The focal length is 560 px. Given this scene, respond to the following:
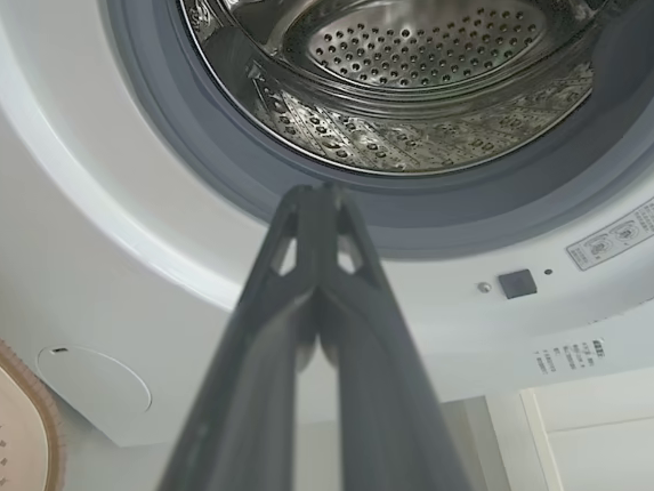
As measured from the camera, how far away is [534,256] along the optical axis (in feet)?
1.287

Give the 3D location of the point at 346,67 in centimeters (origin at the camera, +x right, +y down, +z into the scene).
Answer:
(2.5, -23.0, 71.4)

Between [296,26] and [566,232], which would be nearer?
[566,232]

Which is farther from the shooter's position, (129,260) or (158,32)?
(129,260)

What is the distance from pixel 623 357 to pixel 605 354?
0.046 ft

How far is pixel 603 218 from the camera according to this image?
0.362 m

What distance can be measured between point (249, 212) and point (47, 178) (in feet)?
0.455

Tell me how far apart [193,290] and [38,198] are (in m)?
0.128

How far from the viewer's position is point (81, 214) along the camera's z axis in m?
0.400

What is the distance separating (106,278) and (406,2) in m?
0.458

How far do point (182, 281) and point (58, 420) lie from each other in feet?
0.440

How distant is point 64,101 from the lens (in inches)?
14.21

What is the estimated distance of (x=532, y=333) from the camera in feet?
1.366

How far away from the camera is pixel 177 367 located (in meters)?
0.507

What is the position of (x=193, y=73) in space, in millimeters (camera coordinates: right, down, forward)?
(-95, -122, 392)

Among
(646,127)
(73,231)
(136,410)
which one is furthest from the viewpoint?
(136,410)

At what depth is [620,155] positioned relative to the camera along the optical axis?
12.90 inches

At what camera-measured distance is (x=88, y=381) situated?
55.0 centimetres

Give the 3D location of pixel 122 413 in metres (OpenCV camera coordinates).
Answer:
(-0.200, 0.163, 0.580)

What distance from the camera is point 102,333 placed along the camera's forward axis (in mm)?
492

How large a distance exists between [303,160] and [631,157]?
0.755 ft

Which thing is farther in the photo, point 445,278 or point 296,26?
point 296,26

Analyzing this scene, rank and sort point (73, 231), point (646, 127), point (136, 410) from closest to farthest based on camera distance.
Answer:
1. point (646, 127)
2. point (73, 231)
3. point (136, 410)
